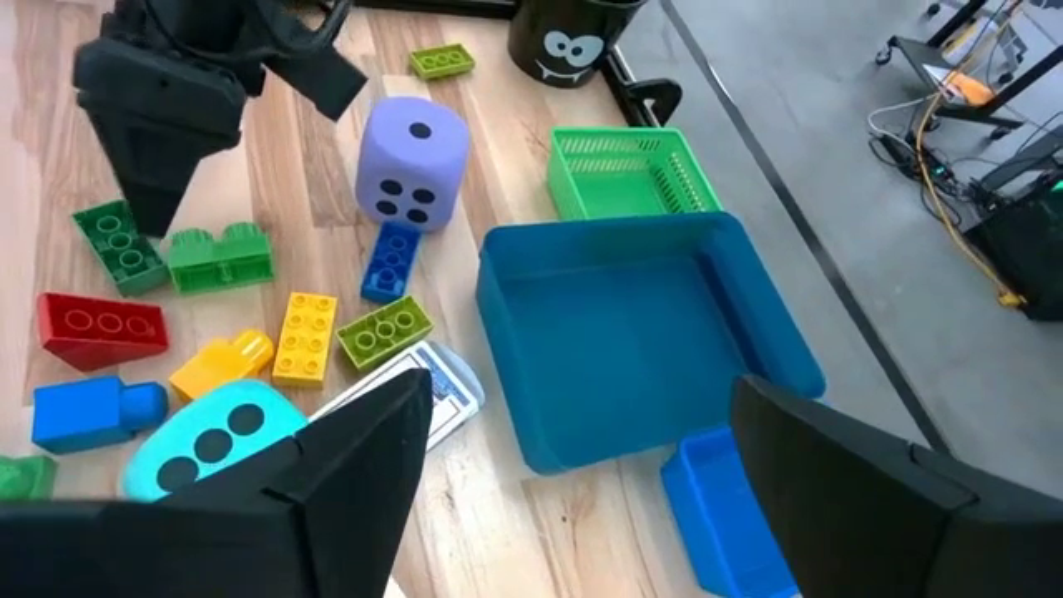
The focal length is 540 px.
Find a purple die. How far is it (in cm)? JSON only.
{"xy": [411, 153], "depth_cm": 40.0}
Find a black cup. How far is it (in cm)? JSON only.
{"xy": [573, 35], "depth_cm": 56.0}
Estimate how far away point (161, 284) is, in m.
0.379
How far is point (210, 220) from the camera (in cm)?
41.4
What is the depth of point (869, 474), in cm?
6.9
